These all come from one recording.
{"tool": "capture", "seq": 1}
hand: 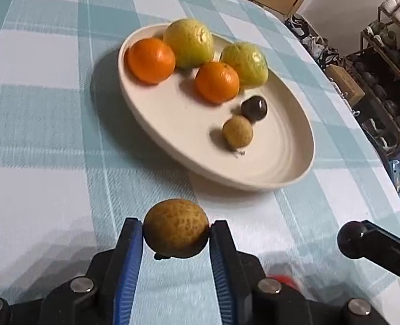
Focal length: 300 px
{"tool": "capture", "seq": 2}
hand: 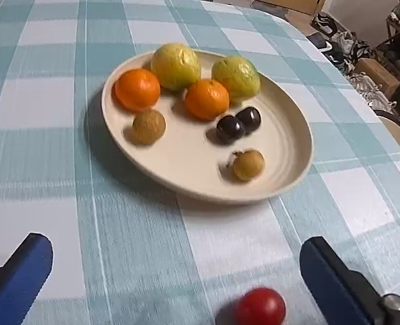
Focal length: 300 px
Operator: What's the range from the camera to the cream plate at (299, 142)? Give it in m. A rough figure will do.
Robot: 0.33
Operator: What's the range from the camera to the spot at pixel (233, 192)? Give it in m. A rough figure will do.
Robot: 0.27
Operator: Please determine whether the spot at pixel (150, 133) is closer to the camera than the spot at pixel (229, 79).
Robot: Yes
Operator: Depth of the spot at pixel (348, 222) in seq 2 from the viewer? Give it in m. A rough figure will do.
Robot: 0.30
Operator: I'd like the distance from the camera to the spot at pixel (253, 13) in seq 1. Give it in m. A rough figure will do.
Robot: 0.61
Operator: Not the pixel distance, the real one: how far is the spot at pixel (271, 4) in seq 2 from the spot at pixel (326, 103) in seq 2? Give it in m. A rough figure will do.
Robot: 2.52
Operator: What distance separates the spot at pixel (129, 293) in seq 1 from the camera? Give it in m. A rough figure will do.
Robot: 0.09
